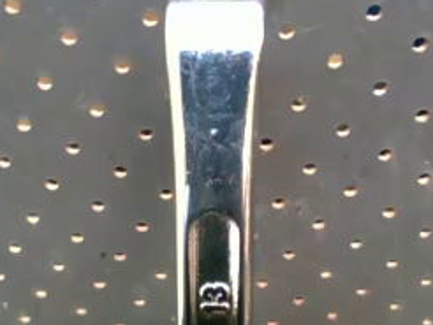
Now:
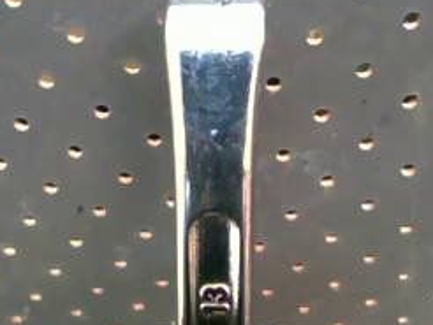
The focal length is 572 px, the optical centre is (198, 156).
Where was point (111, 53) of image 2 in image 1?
[127, 123]
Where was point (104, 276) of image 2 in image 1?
[125, 314]
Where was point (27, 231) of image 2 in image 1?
[56, 275]
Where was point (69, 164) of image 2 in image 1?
[93, 216]
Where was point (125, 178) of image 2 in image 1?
[142, 227]
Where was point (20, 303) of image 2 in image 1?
out of view
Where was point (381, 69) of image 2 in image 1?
[357, 129]
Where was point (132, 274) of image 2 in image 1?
[150, 311]
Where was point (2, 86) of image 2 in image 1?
[35, 154]
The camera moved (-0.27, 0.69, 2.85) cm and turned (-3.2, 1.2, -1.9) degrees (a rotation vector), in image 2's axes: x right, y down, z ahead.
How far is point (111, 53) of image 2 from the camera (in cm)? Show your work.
Same point in image 1: (127, 123)
Lens distortion: small
Corrected for the turn = (127, 123) rotated by (3.2, -1.2, 1.9) degrees = (116, 88)
Shift in y = 88 - 53 = 35 px
Pixels from centre = 88 - 156 = -68 px
Depth = (focal length * move down - pixels from centre * move ahead) / shift = (572 * 0.69 - (-68) * 2.85) / 35 = (394.68 - (-193.8)) / 35 = 588.48 / 35 = 16.8 cm
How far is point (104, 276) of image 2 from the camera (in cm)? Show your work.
Same point in image 1: (125, 314)
Lens distortion: small
Corrected for the turn = (125, 314) rotated by (3.2, -1.2, 1.9) degrees = (109, 278)
Shift in x = 109 - 104 = 5 px, too small to triangulate
Depth ~ 21.9 cm
